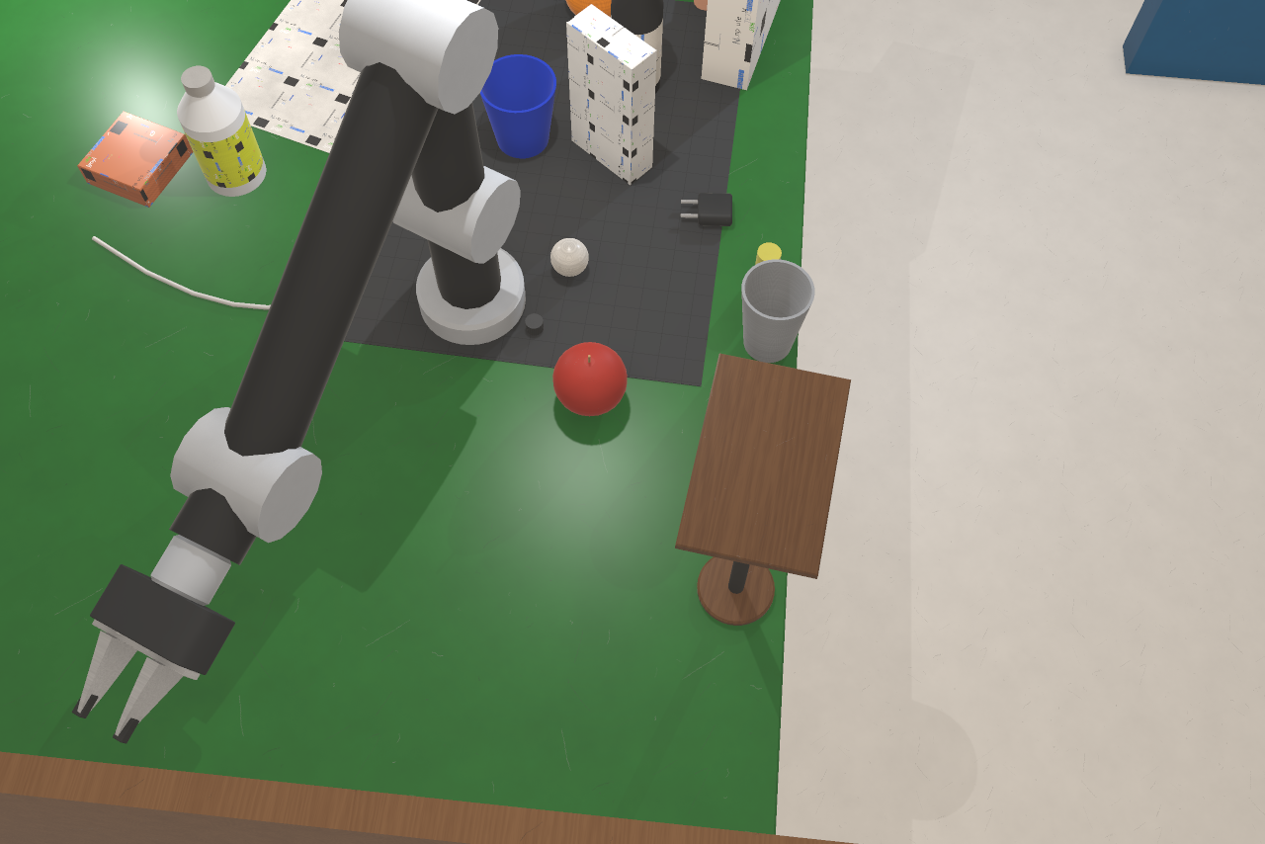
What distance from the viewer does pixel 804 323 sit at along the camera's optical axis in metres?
2.15

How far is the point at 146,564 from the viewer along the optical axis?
114.8cm

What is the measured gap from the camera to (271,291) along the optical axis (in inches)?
50.93

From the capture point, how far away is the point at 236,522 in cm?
101.7

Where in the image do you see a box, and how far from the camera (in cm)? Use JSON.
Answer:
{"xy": [612, 93], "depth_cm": 126.3}

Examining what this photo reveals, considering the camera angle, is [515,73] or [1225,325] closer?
[515,73]

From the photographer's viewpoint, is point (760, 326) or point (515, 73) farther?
point (515, 73)

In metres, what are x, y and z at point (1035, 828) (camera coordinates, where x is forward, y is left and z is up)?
(1.749, -0.569, -0.575)

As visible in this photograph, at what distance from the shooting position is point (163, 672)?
990 millimetres

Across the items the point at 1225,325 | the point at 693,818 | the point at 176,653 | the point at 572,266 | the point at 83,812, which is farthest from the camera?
the point at 1225,325

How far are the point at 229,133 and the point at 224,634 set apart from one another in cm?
54.6

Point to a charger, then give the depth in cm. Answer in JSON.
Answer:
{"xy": [712, 209], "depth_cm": 132.9}

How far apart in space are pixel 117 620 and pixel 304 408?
227 mm

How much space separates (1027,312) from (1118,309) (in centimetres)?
16.1

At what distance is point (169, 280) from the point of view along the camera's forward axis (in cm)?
129.3

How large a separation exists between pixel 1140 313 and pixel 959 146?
18.19 inches

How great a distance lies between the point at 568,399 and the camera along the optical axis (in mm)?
1186

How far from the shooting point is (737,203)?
1355mm

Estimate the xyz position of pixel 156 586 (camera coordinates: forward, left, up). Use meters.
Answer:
(1.004, 0.386, -0.134)
